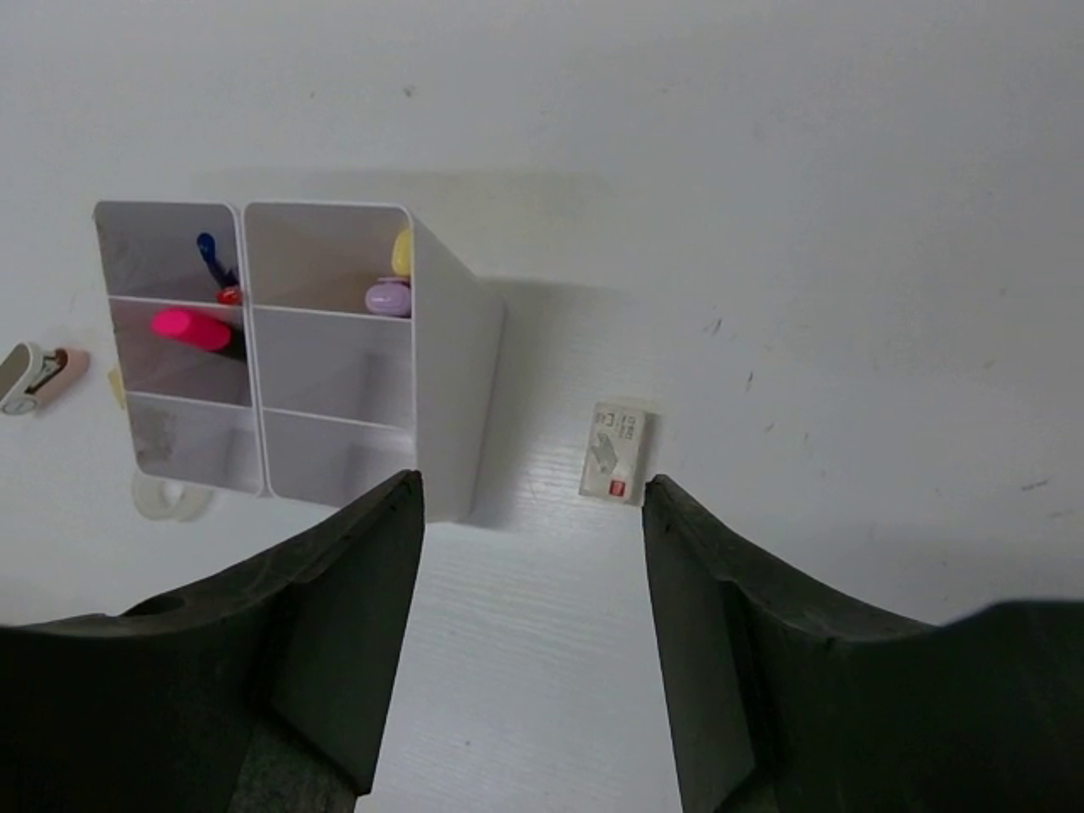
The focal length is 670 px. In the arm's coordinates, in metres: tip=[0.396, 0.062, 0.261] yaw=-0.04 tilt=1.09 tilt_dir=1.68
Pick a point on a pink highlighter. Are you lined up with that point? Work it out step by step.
Pink highlighter: pixel (187, 326)
Spot straight below the gripper: (666, 518)
Offset right in the image ≈ -0.240 m
Offset up in the image ≈ 0.098 m
Image right, in the arm's axes = (cos(yaw), sin(yaw)) = (cos(-0.04), sin(-0.04)) = (0.999, -0.040)
Image up, in the arm's axes = (-sin(yaw), cos(yaw)) = (0.040, 0.999)
Move = offset right × image right + offset up × image up = -0.240 × (0.999, -0.040) + 0.098 × (0.040, 0.999) = (-0.236, 0.108) m
Target = tip + move = (0.396, 0.062) + (-0.236, 0.108) = (0.160, 0.170) m
Length of the move = √((-0.236)² + 0.108²) = 0.260 m
Lined up (within 0.02 m)? 0.260 ≥ 0.02, so no
